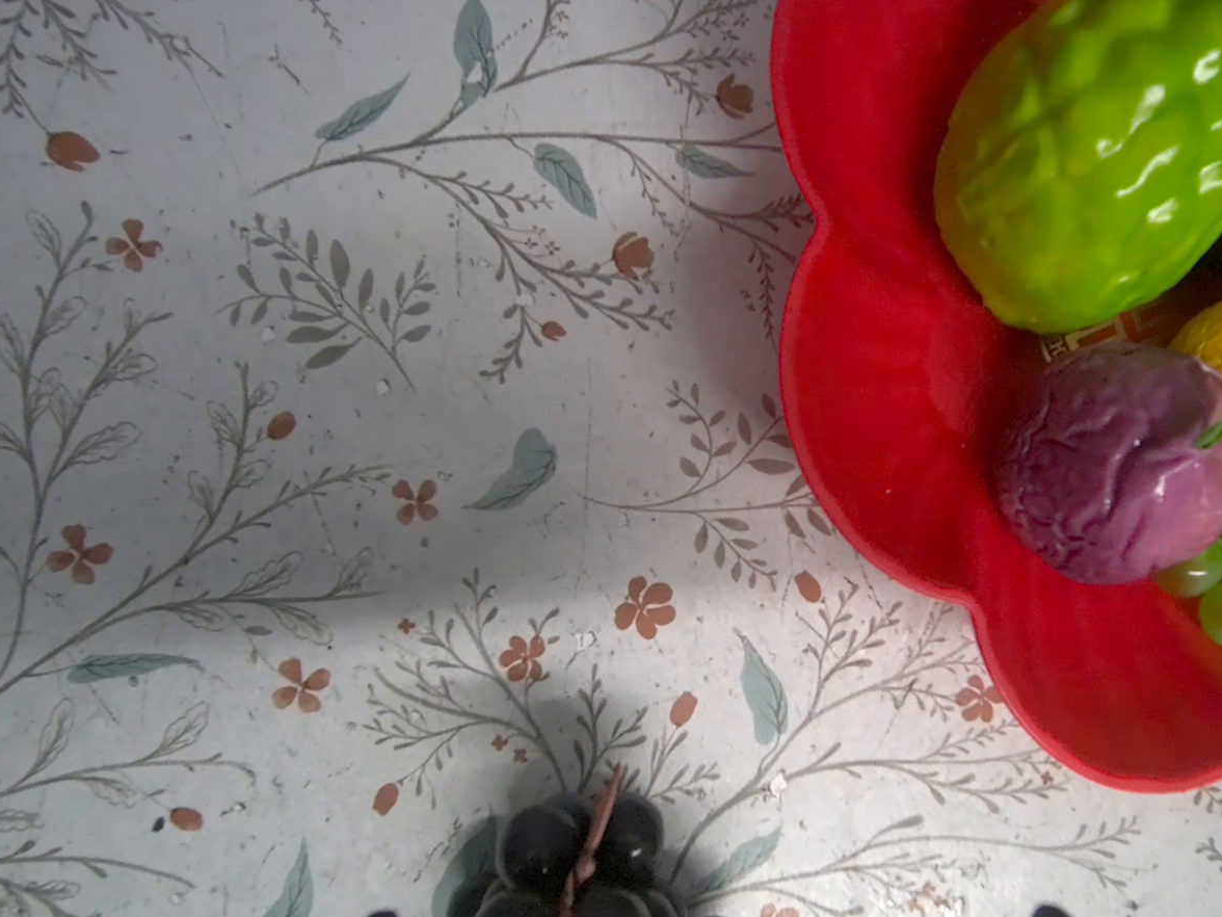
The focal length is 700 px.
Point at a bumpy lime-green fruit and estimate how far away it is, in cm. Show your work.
Position in the image: (1108, 152)
Edges: (1016, 28), (1205, 249)
Span in pixels = √((1205 − 1016)² + (249 − 28)²) = 291 px
Real span ≈ 6.5 cm
Depth = focal length × real span ÷ span in pixels = 700 × 6.5 ÷ 291 = 15.6 cm
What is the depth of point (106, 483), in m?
0.180
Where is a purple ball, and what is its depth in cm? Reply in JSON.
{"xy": [1115, 499], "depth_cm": 16.3}
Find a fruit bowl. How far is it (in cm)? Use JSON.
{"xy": [1157, 711], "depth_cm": 18.1}
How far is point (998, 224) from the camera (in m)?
0.169
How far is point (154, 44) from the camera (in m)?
0.182
